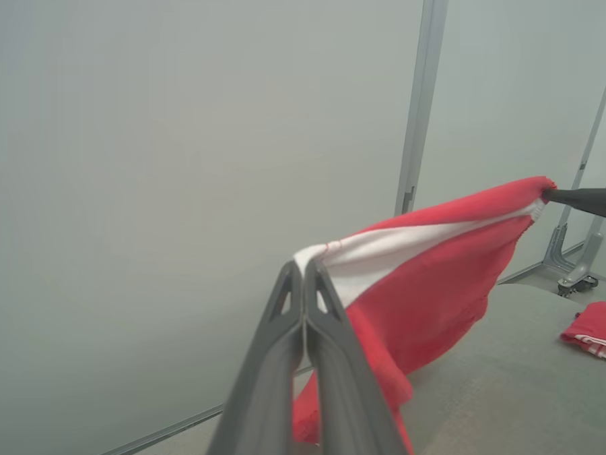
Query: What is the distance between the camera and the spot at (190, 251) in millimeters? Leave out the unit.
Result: 502
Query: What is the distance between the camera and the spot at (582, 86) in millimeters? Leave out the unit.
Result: 976
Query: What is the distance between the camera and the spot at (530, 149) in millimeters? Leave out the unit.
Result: 953
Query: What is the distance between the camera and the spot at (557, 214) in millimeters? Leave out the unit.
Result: 1216
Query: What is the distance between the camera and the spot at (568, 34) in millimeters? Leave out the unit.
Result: 842
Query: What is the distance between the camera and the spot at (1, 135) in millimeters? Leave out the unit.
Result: 323
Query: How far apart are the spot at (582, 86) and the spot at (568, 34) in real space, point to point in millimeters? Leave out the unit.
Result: 216
